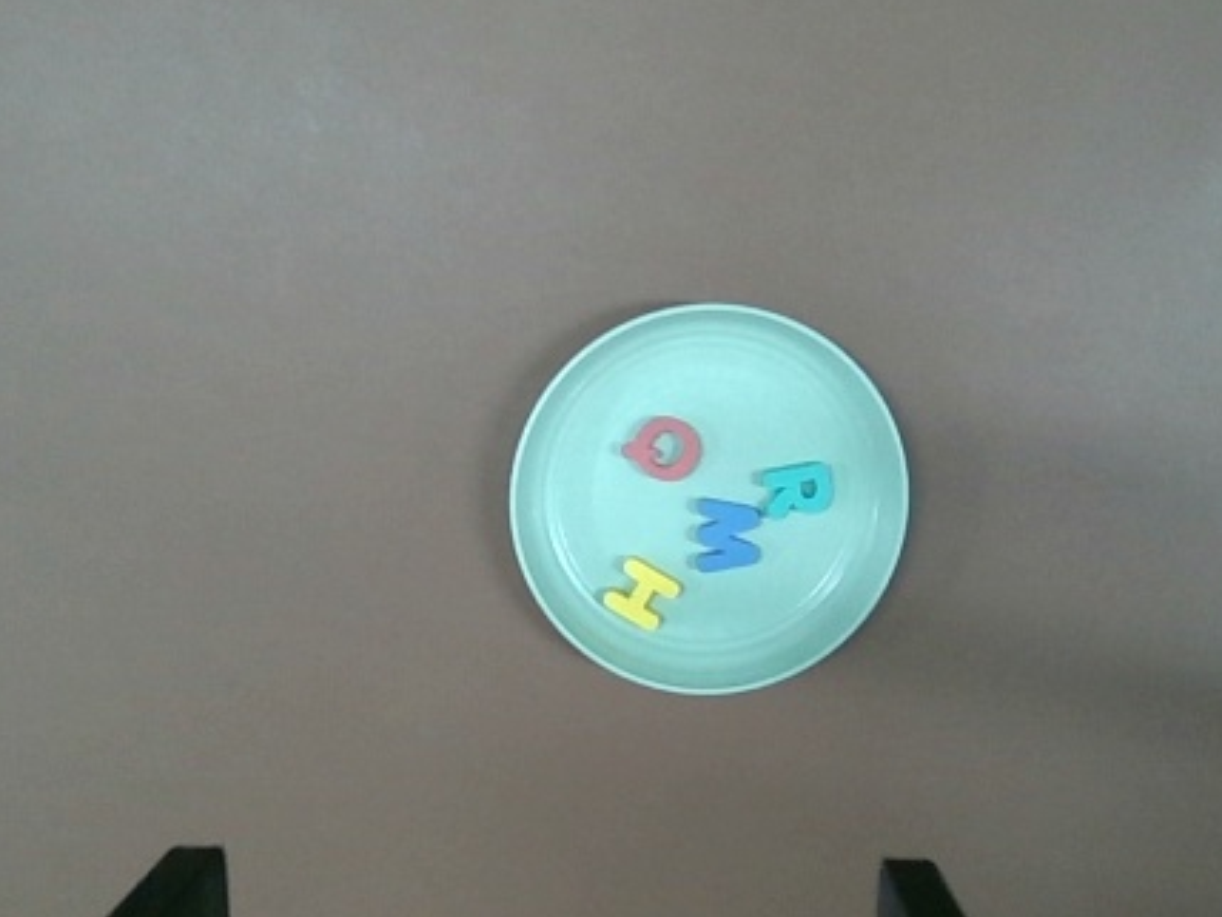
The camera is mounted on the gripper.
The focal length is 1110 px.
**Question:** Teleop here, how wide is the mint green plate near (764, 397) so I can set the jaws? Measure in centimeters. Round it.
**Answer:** about 20 cm

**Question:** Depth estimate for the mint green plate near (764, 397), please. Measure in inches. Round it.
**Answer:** about 22 in

